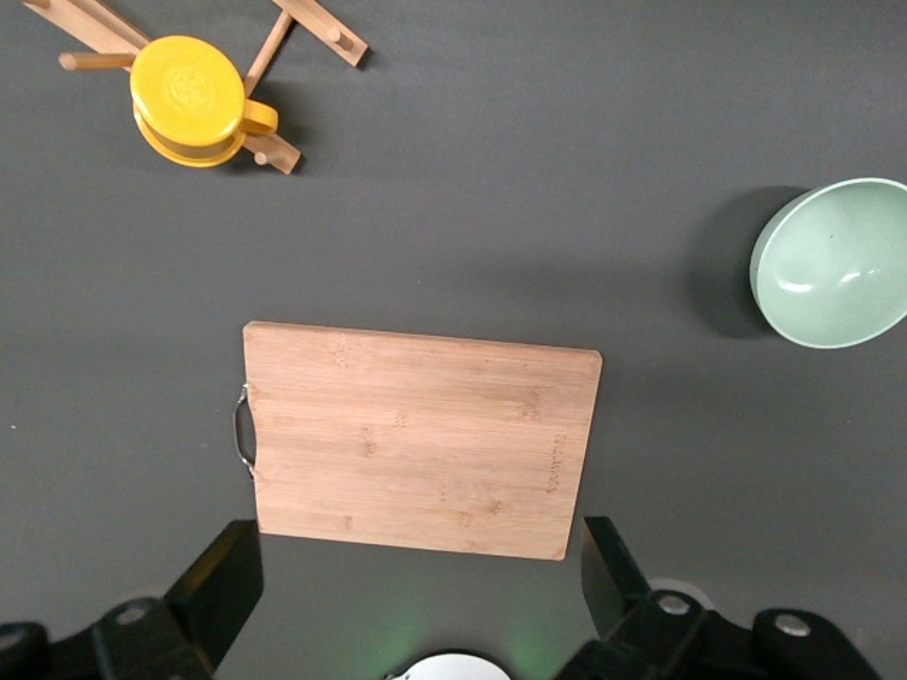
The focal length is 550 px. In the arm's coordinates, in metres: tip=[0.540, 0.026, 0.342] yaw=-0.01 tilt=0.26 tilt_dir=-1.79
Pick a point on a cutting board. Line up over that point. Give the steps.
Cutting board: pixel (398, 439)
Where the gripper would land: (466, 284)
Offset right in the picture ≈ -0.067 m
Offset up in the picture ≈ -0.153 m
Picture right, in the arm's axes = (cos(yaw), sin(yaw)) = (cos(-0.01), sin(-0.01)) = (1.000, -0.010)
Picture up, in the arm's axes = (-sin(yaw), cos(yaw)) = (0.010, 1.000)
Move = offset right × picture right + offset up × picture up = -0.067 × (1.000, -0.010) + (-0.153) × (0.010, 1.000) = (-0.069, -0.152) m
Target = tip + move = (0.540, 0.026) + (-0.069, -0.152) = (0.471, -0.126) m
Length of the move = √((-0.069)² + (-0.152)²) = 0.167 m
Already lined up (within 0.02 m)? 0.167 ≥ 0.02, so no
